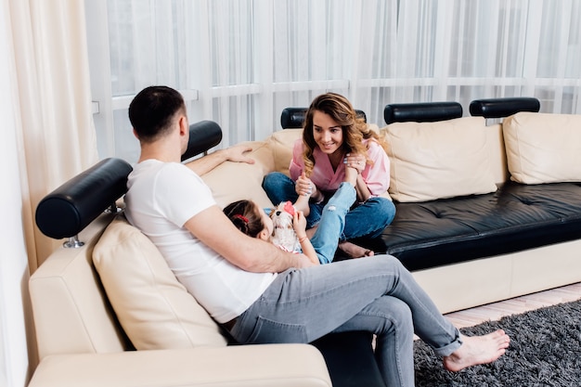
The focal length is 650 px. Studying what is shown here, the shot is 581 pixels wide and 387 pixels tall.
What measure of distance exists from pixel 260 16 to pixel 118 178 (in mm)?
2132

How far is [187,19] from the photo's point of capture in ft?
10.3

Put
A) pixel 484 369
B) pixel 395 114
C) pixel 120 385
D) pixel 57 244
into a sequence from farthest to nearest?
pixel 395 114 → pixel 484 369 → pixel 57 244 → pixel 120 385

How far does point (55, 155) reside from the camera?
199 cm

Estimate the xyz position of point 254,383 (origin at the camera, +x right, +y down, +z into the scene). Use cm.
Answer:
(-7, 37, 127)

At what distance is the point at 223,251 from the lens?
1.58 m

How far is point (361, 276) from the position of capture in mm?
1771

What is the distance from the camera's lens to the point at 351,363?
1608 millimetres

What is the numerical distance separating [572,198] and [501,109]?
0.68 metres

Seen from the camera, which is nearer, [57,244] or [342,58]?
[57,244]

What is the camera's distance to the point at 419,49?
14.0ft

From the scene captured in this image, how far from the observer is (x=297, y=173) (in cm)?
277

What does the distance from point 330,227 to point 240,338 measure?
0.78 m

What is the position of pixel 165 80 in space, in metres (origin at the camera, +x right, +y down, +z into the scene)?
(-0.59, -0.54, 3.08)

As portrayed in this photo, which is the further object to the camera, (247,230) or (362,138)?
(362,138)

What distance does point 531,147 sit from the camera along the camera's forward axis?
342cm

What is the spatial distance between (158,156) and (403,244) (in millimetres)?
1192

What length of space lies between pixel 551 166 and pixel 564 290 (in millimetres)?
714

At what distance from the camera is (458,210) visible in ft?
9.69

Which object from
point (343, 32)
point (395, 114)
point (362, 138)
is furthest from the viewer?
point (343, 32)

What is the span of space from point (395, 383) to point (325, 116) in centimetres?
114

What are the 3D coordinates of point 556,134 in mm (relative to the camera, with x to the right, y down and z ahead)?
(1433, -320, 3484)

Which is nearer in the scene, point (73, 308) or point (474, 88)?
point (73, 308)
